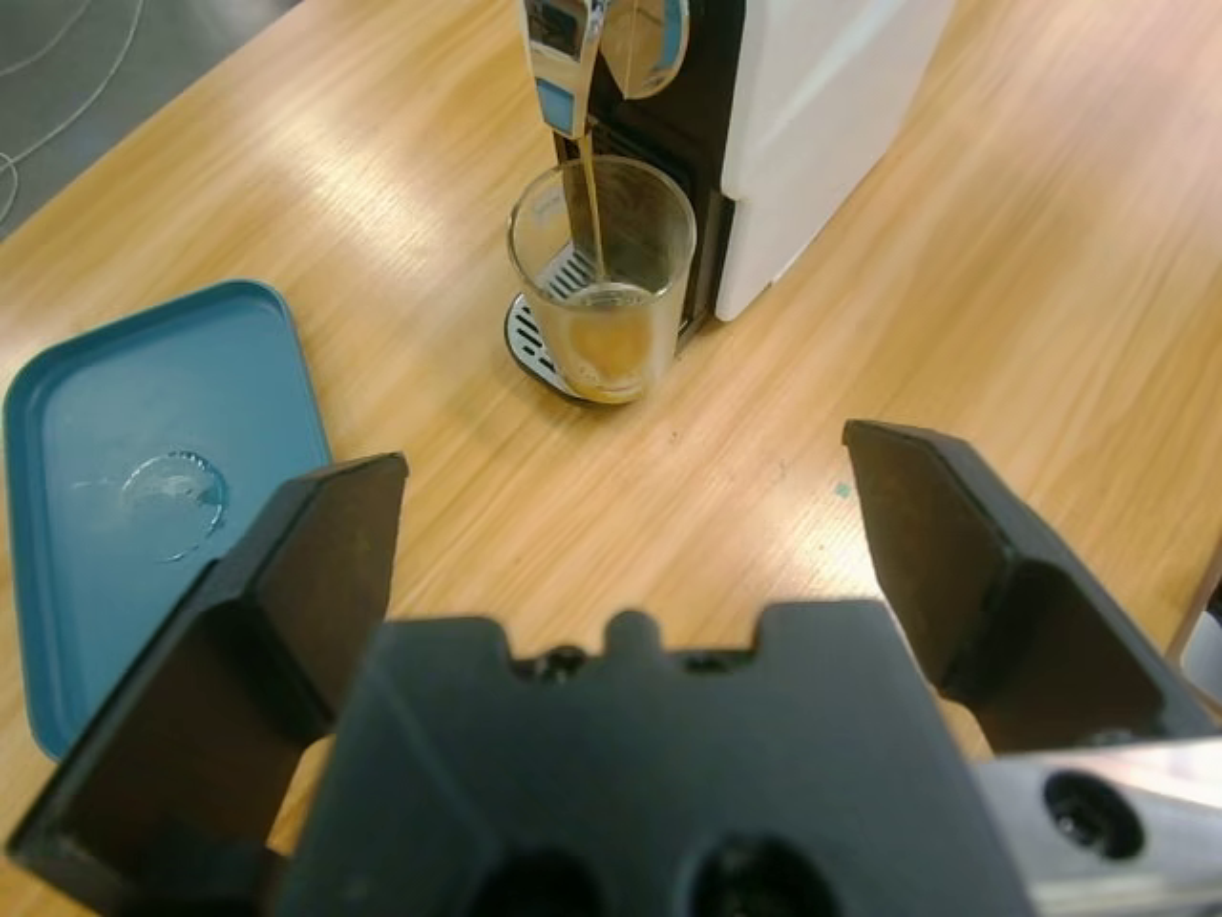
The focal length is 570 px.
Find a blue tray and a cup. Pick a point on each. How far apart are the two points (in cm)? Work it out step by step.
Blue tray: pixel (155, 428), depth ≈ 31.5 cm
Cup: pixel (621, 228), depth ≈ 25.8 cm
Difference in the image plane ≈ 27.4 cm
Depth difference = 31.5 − 25.8 = 5.7 cm
Straight-line distance = √(difference in the image plane² + depth difference²) = √(27.4² + 5.7²) = 28.0 cm
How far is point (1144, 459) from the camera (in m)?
0.297
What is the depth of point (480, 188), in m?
0.360
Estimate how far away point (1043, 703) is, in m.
0.073
